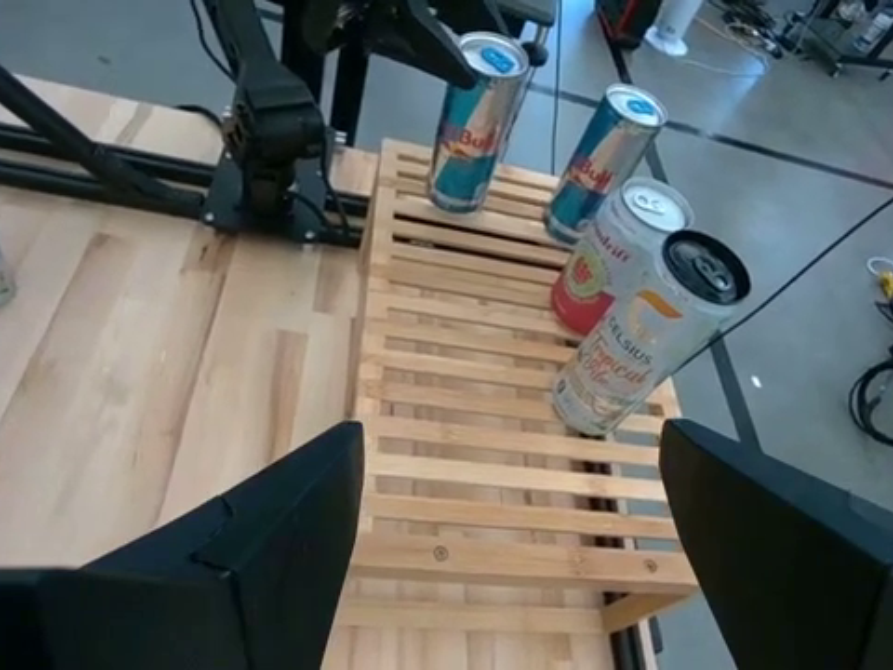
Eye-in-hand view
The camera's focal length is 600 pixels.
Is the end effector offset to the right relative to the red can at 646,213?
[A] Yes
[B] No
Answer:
[B] No
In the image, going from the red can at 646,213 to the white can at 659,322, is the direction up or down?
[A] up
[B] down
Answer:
[B] down
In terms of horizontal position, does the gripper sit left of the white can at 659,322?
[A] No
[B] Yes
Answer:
[B] Yes
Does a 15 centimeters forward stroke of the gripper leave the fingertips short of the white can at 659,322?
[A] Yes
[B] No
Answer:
[A] Yes
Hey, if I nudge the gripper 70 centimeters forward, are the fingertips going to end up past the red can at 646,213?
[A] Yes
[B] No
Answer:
[A] Yes
